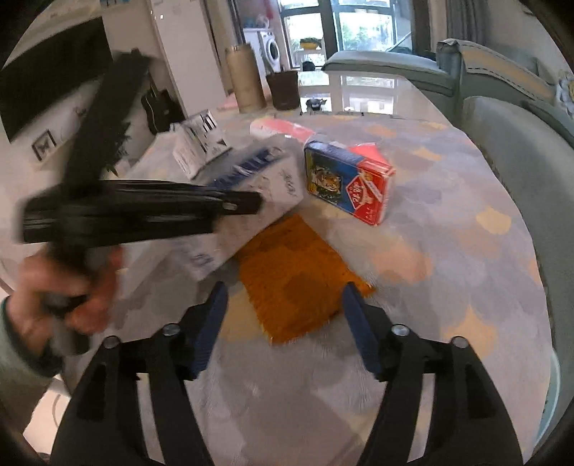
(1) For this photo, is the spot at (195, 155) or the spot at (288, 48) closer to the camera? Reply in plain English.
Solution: Checking the spot at (195, 155) against the spot at (288, 48), the one with less depth is the spot at (195, 155).
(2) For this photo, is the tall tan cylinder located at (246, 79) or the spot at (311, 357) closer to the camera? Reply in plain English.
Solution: Checking the tall tan cylinder located at (246, 79) against the spot at (311, 357), the one with less depth is the spot at (311, 357).
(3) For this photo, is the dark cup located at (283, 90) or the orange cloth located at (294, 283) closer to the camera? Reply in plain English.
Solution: Checking the dark cup located at (283, 90) against the orange cloth located at (294, 283), the one with less depth is the orange cloth.
